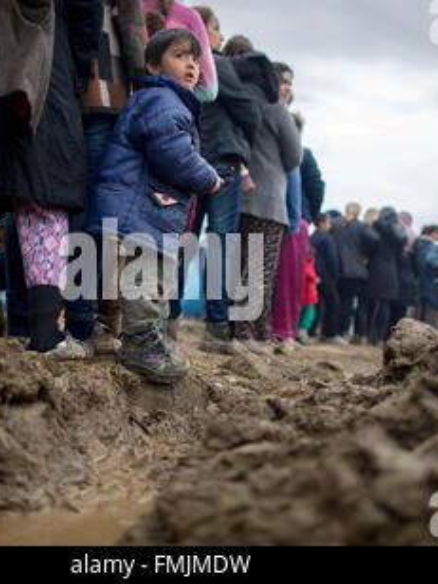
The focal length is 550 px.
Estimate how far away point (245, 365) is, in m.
3.013
